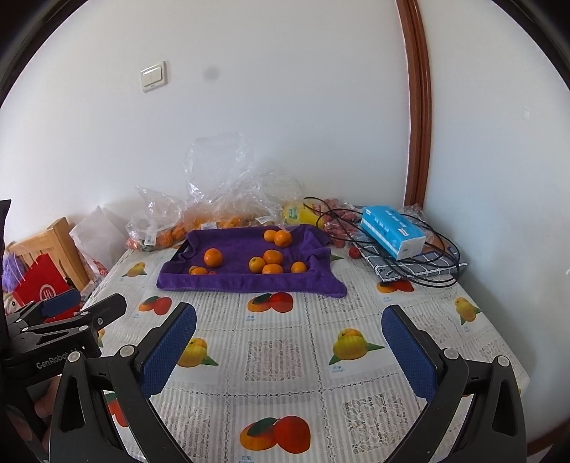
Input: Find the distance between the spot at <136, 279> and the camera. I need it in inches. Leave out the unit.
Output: 17.9
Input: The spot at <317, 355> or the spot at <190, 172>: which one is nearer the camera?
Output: spot at <317, 355>
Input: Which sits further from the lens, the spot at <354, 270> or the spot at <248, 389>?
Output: spot at <354, 270>
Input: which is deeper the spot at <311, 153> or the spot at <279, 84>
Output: spot at <311, 153>
